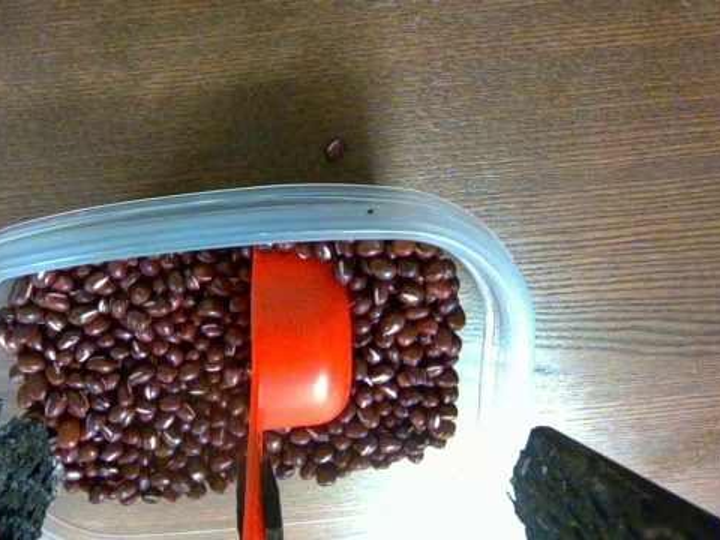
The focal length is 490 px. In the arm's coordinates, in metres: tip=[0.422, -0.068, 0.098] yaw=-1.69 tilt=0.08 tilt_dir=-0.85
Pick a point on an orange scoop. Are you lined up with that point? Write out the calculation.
Orange scoop: at (300, 299)
Where the gripper would land: (283, 340)
Error right in the picture ≈ 0.006 m
Error up in the picture ≈ 0.010 m
Picture right, in the arm's axes = (cos(yaw), sin(yaw)) = (cos(-1.69), sin(-1.69)) = (-0.119, -0.993)
Picture up, in the arm's axes = (-sin(yaw), cos(yaw)) = (0.993, -0.119)
Move = error right × picture right + error up × picture up = 0.006 × (-0.119, -0.993) + 0.010 × (0.993, -0.119) = (0.009, -0.007) m
Target = tip + move = (0.422, -0.068) + (0.009, -0.007) = (0.431, -0.075) m
Distance to move = √(0.009² + (-0.007)²) = 0.011 m
Lined up (within 0.02 m)? 0.011 < 0.02, so yes
